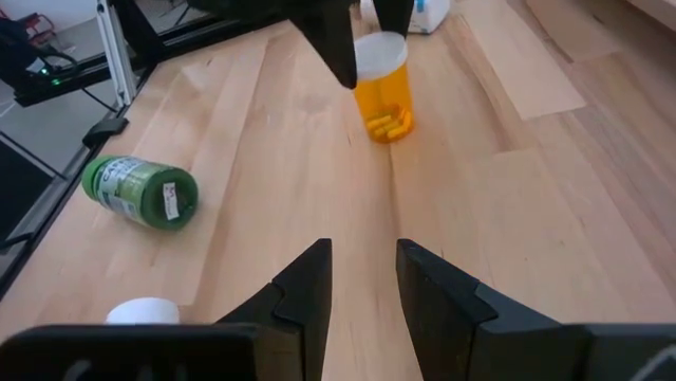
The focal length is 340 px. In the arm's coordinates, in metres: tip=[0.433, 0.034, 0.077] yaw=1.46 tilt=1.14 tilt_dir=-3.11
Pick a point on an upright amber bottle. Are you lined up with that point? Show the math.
Upright amber bottle: at (382, 89)
Spot straight below the gripper: (407, 344)
Gap right in the image ≈ 0.011 m, after correcting for the viewing angle (in raw pixels, the point is left of the landing spot)
Gap up in the image ≈ 0.143 m
Image right, in the arm's axes = (cos(yaw), sin(yaw)) = (cos(1.46), sin(1.46)) = (0.111, 0.994)
Image up, in the arm's axes = (-sin(yaw), cos(yaw)) = (-0.994, 0.111)
Move = gap right × image right + gap up × image up = 0.011 × (0.111, 0.994) + 0.143 × (-0.994, 0.111) = (-0.141, 0.027) m
New position = tip + move = (0.433, 0.034) + (-0.141, 0.027) = (0.292, 0.061) m
Length of the move = √((-0.141)² + 0.027²) = 0.144 m
Lined up (within 0.02 m)? 0.144 ≥ 0.02, so no
